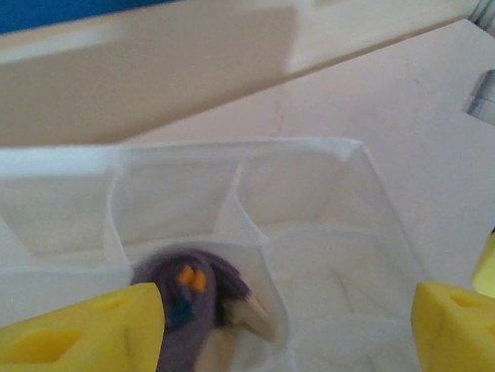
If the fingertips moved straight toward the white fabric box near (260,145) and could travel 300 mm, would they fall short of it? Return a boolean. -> false
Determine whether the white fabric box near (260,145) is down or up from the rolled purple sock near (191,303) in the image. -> up
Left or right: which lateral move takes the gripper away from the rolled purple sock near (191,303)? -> right
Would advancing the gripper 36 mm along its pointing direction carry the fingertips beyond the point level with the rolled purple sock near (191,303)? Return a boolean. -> false
